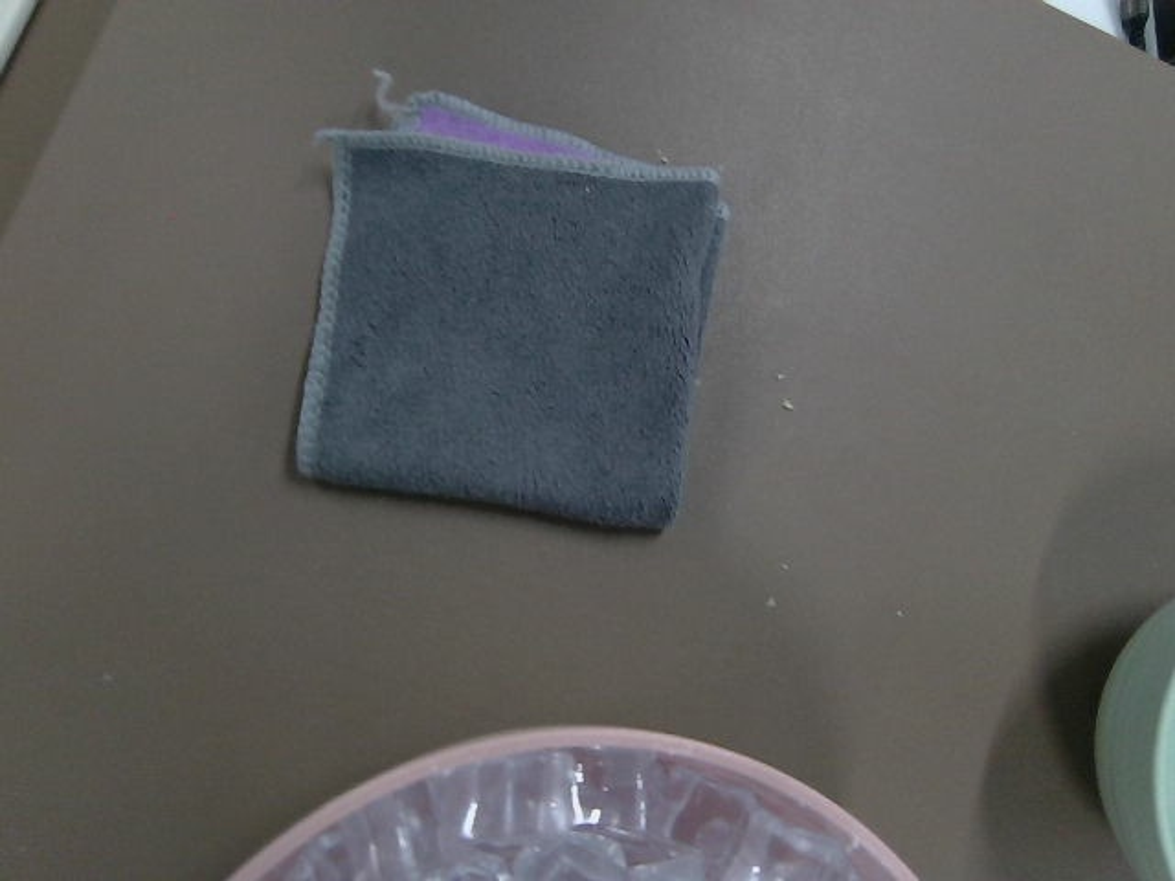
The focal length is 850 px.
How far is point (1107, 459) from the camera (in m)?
0.31
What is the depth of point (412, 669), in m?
0.27
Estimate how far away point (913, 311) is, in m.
0.31
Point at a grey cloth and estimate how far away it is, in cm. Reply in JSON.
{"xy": [505, 340], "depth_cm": 27.5}
